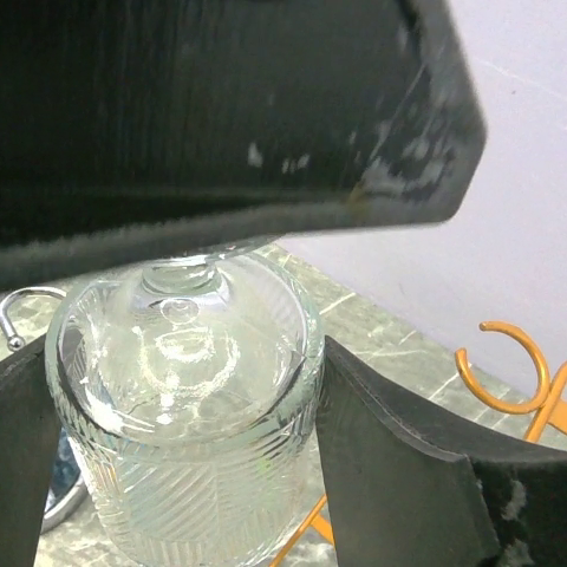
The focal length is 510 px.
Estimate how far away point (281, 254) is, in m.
0.645
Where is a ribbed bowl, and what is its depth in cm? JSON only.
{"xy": [191, 401], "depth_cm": 10.5}
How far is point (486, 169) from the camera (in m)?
0.438
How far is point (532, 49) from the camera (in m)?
0.365
